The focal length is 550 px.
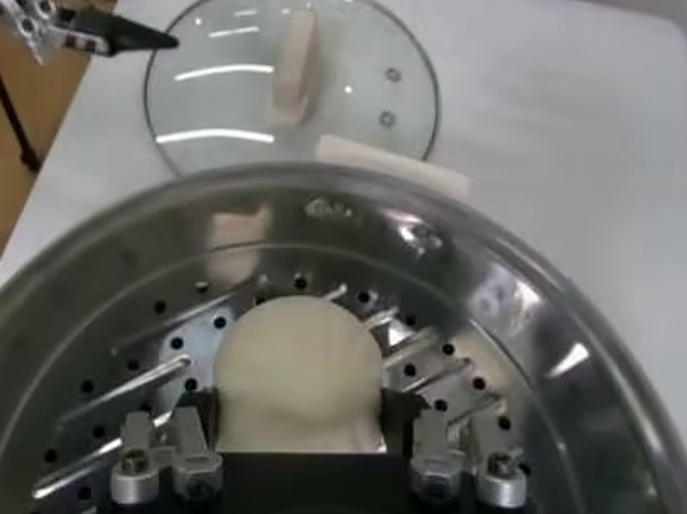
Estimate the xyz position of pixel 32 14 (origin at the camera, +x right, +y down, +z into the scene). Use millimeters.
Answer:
(-182, -143, 305)

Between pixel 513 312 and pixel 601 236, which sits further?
pixel 601 236

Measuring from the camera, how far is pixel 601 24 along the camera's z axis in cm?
62.6

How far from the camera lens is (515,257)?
0.243m

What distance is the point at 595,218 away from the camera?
0.527 metres

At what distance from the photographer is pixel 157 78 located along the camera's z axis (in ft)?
1.692

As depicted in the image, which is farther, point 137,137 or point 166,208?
point 137,137

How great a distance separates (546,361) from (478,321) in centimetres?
4.3

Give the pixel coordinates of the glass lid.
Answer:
(292,74)

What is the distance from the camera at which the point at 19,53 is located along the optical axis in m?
1.396

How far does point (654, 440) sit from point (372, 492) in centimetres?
12.6

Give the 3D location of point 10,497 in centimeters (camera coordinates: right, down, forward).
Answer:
(-15.2, 11.0, 23.1)

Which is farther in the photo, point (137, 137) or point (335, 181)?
point (137, 137)

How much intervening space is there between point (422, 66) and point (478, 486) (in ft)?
1.559

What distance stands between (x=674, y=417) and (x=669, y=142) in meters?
0.266

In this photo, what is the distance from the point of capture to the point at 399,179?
0.262 m

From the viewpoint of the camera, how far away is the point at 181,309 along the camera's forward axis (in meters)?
0.286

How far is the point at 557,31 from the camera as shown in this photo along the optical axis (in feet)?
2.013
